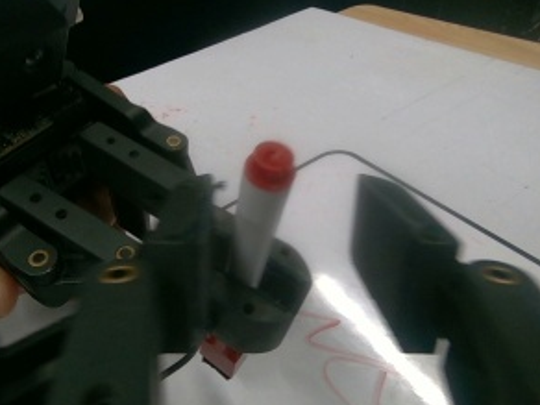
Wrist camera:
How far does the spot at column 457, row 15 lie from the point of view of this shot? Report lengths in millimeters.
1446
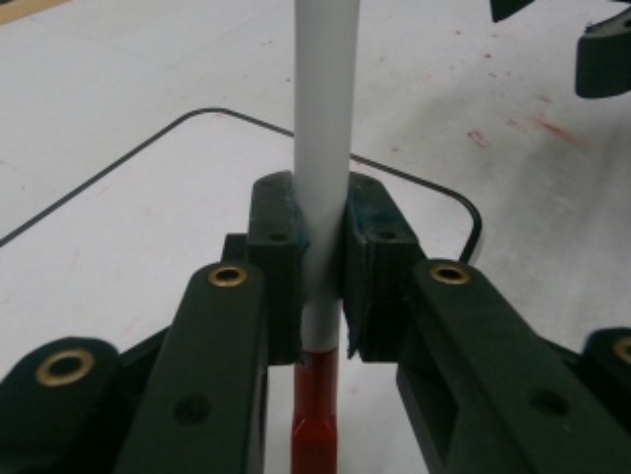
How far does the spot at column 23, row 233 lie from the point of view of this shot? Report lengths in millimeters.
174
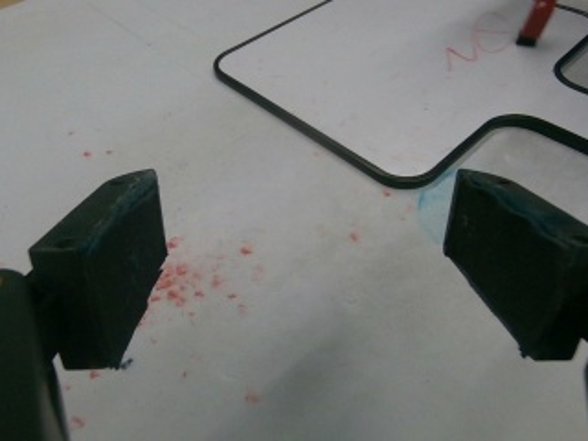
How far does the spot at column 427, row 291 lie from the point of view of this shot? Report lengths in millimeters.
152
